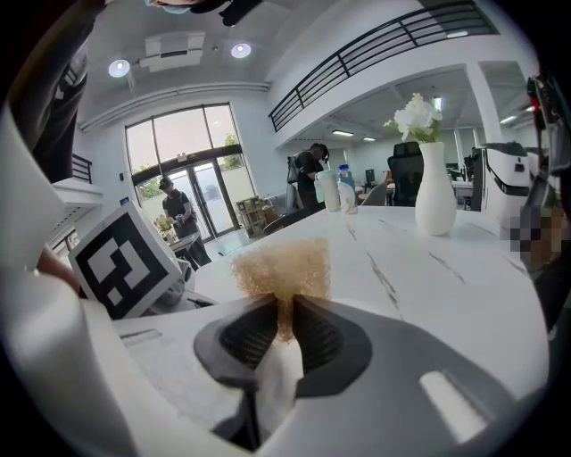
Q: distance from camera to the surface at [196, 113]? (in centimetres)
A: 300.2 cm.
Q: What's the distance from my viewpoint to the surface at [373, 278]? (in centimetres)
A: 19.2 cm.
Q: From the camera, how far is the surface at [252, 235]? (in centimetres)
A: 329.1 cm.
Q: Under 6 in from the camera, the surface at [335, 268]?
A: No.
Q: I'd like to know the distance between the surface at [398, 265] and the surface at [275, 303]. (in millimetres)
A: 230 mm.
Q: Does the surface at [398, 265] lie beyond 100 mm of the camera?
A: Yes.
